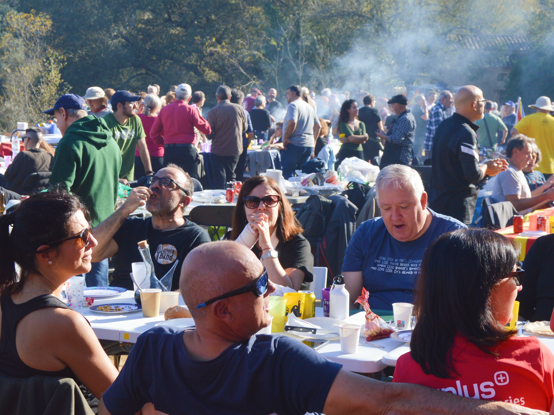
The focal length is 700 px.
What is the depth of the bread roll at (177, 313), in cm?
306.8
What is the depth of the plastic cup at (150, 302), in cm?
313.7
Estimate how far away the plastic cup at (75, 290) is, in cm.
333.8
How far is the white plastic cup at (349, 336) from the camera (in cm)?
262.5
